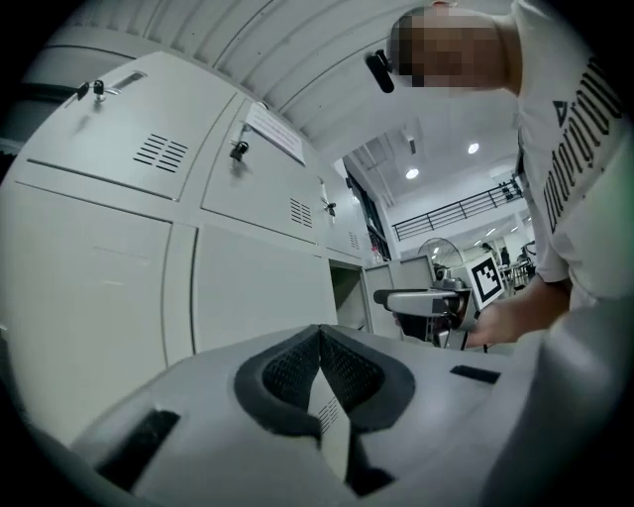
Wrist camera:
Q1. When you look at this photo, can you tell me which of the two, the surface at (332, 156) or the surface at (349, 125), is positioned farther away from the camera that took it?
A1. the surface at (332, 156)

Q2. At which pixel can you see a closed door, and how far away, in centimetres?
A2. (258, 287), 20 centimeters

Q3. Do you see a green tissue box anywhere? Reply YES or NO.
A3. NO

